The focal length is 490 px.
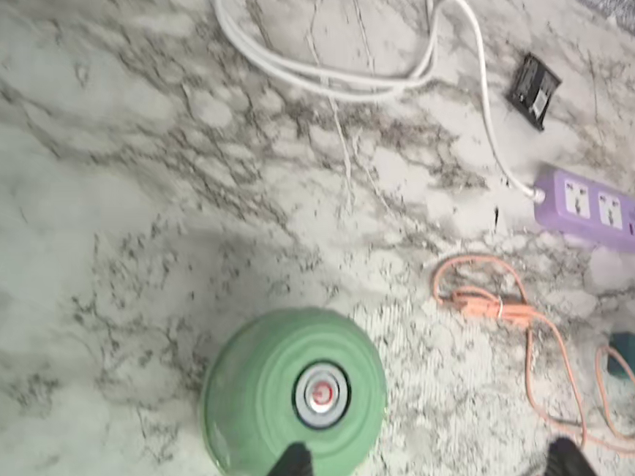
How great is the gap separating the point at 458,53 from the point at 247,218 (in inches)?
10.92

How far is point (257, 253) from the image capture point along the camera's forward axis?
0.362 meters

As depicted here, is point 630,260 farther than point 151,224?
Yes

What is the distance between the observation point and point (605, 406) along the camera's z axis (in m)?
0.435

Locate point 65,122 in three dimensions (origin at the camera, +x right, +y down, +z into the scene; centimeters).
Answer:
(-15.2, -7.0, 34.2)

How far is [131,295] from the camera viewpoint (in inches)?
13.05

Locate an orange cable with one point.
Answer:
(494, 311)

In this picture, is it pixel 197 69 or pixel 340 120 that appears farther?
pixel 340 120

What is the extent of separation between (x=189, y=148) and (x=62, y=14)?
0.113 metres

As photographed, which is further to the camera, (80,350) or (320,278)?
(320,278)

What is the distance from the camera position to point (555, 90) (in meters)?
0.521

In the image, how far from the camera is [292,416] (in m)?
0.228

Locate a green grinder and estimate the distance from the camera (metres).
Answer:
(291,398), 0.229 metres

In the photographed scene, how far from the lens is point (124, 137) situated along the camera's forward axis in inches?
13.81

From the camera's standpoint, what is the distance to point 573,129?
516 mm

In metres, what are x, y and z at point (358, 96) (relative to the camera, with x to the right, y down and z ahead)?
(0.037, -0.114, 0.417)

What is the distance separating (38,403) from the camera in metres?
0.307

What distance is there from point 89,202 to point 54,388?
9.9cm

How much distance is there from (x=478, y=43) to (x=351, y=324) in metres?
0.313
